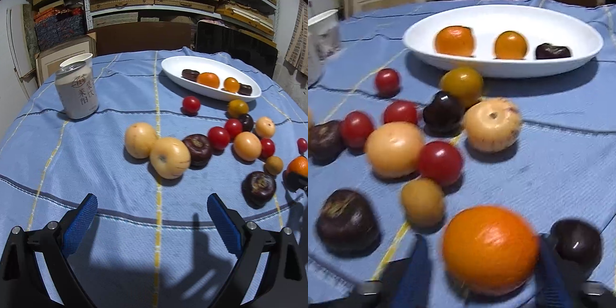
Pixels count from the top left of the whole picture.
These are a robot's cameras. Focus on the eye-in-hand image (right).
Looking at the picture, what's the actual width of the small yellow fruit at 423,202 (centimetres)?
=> 2.4 centimetres
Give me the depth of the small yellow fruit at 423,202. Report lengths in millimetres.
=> 135 millimetres
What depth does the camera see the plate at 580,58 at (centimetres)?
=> 21.5 centimetres
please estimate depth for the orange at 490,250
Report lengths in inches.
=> 3.8 inches
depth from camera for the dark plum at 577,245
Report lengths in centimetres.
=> 11.2 centimetres
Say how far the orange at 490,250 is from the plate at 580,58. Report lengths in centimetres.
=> 20.7 centimetres
